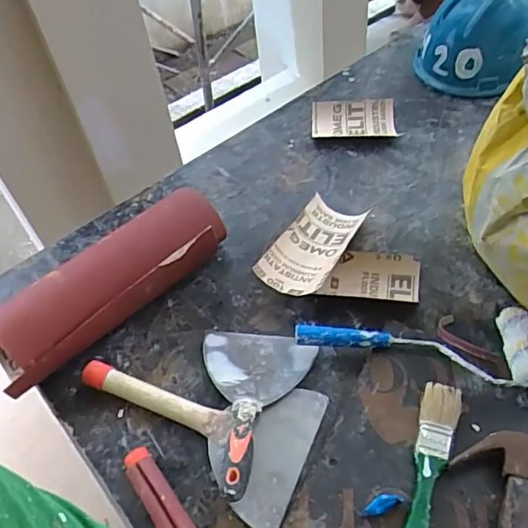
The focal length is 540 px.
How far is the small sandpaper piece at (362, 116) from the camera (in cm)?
93.0
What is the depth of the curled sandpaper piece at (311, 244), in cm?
74.1
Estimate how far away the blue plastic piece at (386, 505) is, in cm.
51.3
